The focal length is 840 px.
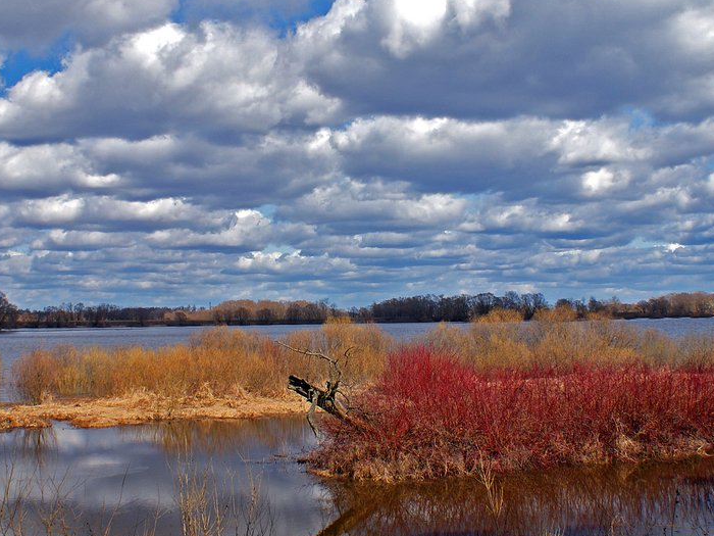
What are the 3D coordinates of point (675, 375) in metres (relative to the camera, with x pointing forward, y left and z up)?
(25.49, -9.50, -3.16)

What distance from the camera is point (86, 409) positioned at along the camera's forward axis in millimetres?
32281

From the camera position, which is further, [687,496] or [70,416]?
[70,416]

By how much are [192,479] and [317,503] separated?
2.81 metres

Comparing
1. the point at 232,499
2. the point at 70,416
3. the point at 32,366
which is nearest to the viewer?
the point at 232,499

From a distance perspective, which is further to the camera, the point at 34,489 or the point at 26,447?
the point at 26,447

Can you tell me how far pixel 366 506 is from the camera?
17146mm

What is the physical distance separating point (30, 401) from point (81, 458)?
1525 centimetres

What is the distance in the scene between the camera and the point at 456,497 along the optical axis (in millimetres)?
17827

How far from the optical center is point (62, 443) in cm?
2538

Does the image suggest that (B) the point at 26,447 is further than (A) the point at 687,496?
Yes

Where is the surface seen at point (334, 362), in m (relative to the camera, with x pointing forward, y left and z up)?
(21.17, 0.58, -2.34)

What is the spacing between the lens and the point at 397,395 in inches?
865

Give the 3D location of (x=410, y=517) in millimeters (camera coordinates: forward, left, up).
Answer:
(16178, -999, -4644)

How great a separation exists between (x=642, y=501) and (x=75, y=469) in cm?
1296

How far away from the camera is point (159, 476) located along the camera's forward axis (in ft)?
64.8

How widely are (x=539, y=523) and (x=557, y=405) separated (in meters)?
7.86

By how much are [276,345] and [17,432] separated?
15.8m

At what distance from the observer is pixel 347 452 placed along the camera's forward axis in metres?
20.7

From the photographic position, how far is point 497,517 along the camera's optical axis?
1561 centimetres

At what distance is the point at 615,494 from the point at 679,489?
151 centimetres

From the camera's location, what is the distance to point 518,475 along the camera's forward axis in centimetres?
2008

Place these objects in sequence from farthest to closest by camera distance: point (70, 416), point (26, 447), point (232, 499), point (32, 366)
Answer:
point (32, 366), point (70, 416), point (26, 447), point (232, 499)
